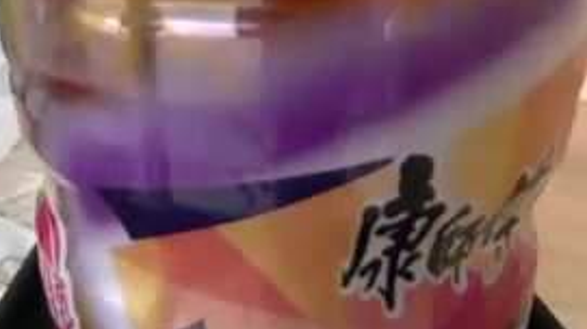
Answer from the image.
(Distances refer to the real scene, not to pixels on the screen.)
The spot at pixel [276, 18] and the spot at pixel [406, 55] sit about 0.4 in from each other.
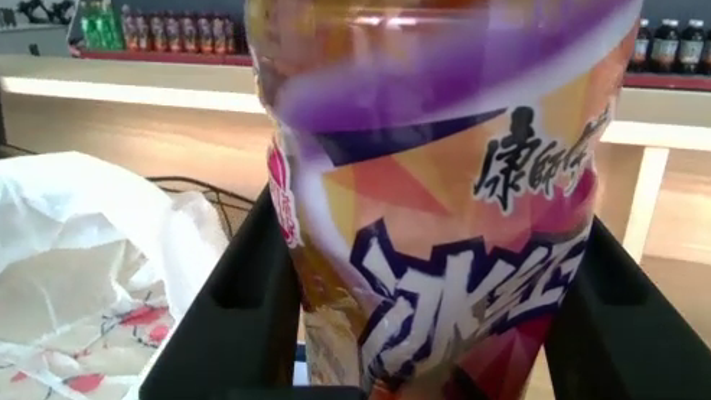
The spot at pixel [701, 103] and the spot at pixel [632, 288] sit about 17.6 in from each other.
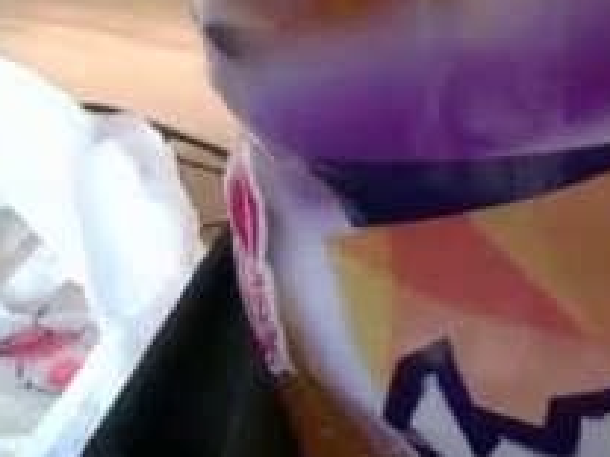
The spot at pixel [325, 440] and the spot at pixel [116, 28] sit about 25.7 in from each other.
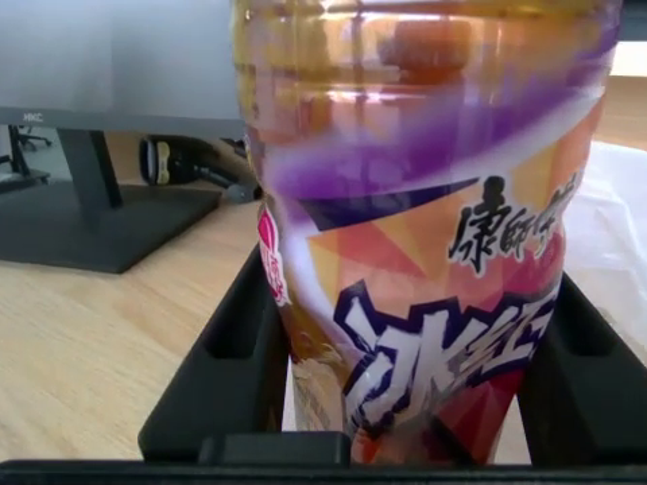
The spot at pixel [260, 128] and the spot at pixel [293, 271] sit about 1.0 in from each other.
